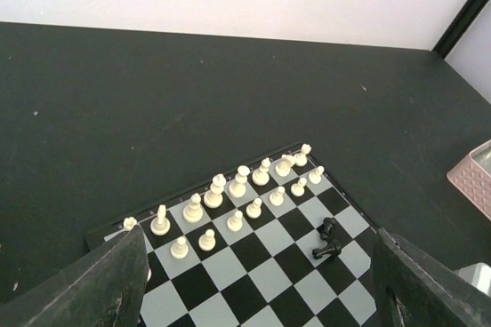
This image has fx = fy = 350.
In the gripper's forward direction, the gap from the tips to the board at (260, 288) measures 6.0 in.
